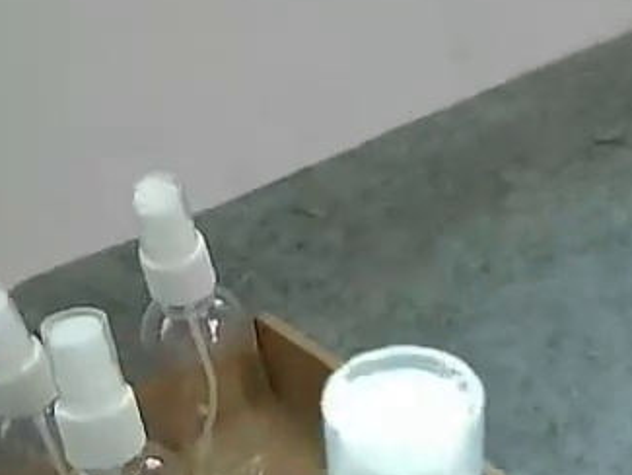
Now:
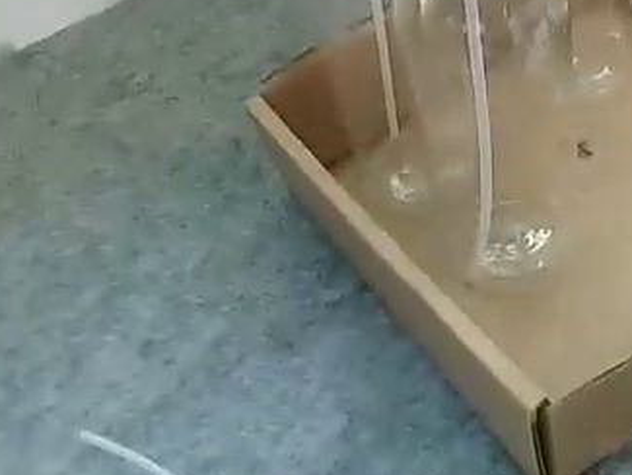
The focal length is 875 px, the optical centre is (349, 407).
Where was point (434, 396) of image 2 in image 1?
out of view
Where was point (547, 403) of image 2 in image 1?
out of view
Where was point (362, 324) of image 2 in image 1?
out of view
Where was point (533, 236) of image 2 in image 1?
out of view
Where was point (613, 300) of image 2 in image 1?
out of view
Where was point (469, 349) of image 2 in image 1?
out of view
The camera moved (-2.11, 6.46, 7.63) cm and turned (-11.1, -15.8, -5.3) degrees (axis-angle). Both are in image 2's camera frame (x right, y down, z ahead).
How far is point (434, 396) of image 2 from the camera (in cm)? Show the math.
Same point in image 1: out of view, so can't triangulate
Estimated depth ≈ 24.9 cm
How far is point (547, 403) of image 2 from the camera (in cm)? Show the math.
Same point in image 1: out of view, so can't triangulate
Estimated depth ≈ 19.3 cm
